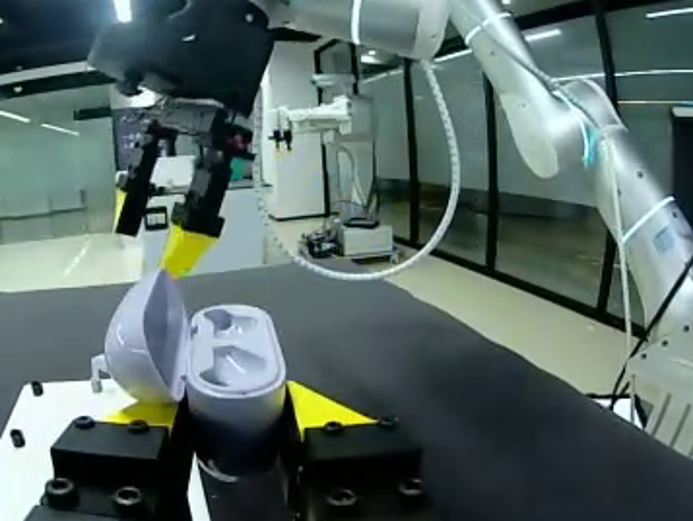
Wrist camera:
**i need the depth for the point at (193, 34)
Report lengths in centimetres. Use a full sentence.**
The distance between the camera and the point at (193, 34) comes out to 21.3 cm.

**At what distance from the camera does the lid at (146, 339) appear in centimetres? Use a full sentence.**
From where the picture was taken, the lid at (146, 339) is about 8.8 cm away.

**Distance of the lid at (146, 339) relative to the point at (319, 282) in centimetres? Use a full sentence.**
The point at (319, 282) and the lid at (146, 339) sit about 56.7 cm from each other.

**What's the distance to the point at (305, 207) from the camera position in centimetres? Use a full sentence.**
Along the camera's viewing axis, the point at (305, 207) is 440.7 cm out.

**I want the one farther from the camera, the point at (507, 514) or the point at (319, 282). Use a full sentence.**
Checking the point at (507, 514) against the point at (319, 282), the farther from the camera turns out to be the point at (319, 282).

